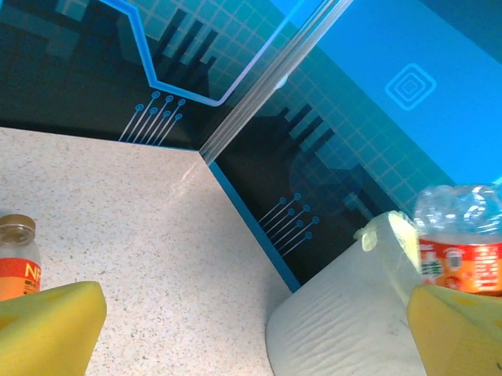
Question: If this photo were printed on thin paper, held up to a light and viewed from the back, on which side would the orange-red label located at (20, 273) be: left or right?
Answer: right

Question: Annotating this image, I draw a line starting at the gripper and ending at the orange-red label located at (20, 273). Does it head left or right?
Answer: left

